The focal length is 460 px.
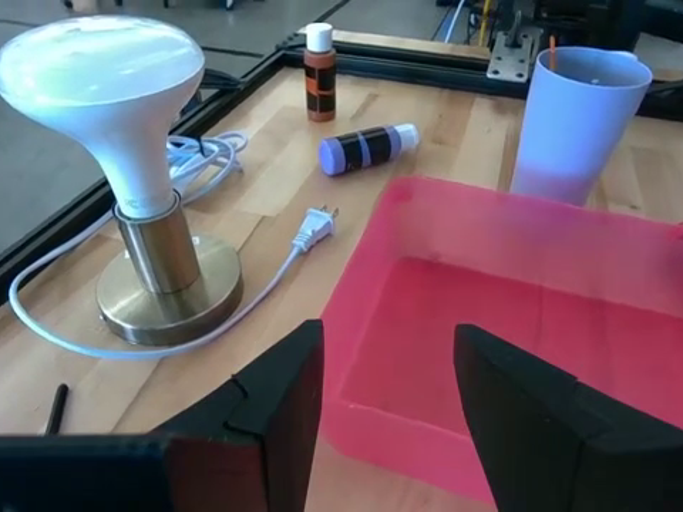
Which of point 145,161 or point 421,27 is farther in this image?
point 421,27

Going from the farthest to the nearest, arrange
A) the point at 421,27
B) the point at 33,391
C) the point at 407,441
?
the point at 421,27 > the point at 33,391 > the point at 407,441

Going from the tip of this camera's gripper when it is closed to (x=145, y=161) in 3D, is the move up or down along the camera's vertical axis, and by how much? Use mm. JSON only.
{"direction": "up", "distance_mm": 70}

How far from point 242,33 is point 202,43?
30.8 cm

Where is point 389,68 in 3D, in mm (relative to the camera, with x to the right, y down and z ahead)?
(64, -250, 616)

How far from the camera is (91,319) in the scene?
12.41 inches

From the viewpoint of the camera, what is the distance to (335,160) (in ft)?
1.411

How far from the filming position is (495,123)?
531mm

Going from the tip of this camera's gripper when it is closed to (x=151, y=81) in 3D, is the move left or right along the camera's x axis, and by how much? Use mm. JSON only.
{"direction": "left", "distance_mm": 97}

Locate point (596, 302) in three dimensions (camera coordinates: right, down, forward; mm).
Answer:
(183, 33, 325)

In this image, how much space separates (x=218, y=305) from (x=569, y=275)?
24.6 centimetres

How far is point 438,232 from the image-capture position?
342 mm

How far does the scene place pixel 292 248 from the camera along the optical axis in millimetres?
369

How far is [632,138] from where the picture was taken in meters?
0.506

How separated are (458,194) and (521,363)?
0.249 metres

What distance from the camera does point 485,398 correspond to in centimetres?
8.6

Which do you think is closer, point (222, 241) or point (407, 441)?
point (407, 441)

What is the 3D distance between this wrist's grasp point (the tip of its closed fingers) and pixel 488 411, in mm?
30

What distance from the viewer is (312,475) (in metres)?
0.238

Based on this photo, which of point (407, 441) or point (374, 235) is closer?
point (407, 441)

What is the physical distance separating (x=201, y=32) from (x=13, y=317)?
3.488 m

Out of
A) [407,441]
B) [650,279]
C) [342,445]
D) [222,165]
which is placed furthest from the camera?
[222,165]

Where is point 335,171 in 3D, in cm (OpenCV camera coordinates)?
(-0.6, -8.0, 43.6)

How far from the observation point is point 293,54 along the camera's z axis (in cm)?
64.6

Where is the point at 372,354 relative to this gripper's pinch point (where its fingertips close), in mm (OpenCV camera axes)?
(8, 43, 184)

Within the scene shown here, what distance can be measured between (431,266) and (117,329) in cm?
22.3

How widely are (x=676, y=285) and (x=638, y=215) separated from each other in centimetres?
11.6
